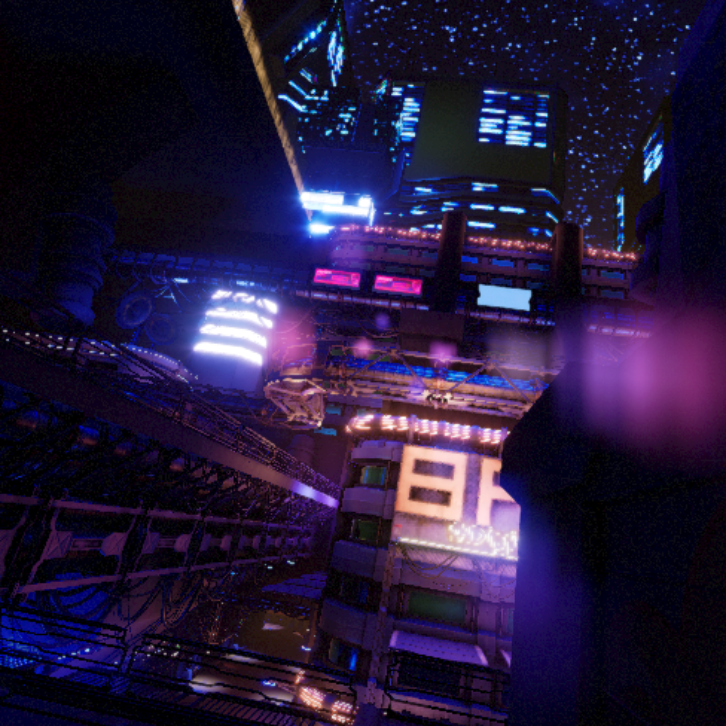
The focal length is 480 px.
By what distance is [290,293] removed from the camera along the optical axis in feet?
202

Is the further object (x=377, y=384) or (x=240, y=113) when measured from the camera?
(x=240, y=113)

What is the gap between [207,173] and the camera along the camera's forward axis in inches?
3187

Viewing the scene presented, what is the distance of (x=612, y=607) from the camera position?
3700 mm

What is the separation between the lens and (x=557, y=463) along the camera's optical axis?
4.59 m

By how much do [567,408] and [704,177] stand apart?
3.09m

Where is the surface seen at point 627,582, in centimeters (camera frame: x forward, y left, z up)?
(348, -200, -165)

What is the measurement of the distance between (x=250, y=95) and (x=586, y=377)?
8223 cm

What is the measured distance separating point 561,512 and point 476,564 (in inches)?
823

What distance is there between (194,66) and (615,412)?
73.8 m

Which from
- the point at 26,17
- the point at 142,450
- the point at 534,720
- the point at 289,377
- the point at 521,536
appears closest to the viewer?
the point at 534,720

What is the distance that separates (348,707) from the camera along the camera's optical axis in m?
22.3

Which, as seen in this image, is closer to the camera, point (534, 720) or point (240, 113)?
point (534, 720)

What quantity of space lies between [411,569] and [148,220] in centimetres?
7526

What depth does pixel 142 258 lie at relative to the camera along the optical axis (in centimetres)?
6730

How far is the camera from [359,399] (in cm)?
6067

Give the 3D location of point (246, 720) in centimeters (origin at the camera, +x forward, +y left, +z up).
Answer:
(1045, 241, -754)

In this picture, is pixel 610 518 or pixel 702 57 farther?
pixel 702 57

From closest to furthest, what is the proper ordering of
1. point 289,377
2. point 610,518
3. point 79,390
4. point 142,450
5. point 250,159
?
point 610,518 → point 79,390 → point 142,450 → point 289,377 → point 250,159

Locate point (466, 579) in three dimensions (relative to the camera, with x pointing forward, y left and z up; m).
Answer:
(24.05, -5.32, -10.95)

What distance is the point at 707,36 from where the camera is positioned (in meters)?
5.11

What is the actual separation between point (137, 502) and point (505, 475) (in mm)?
15180

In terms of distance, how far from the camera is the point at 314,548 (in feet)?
164
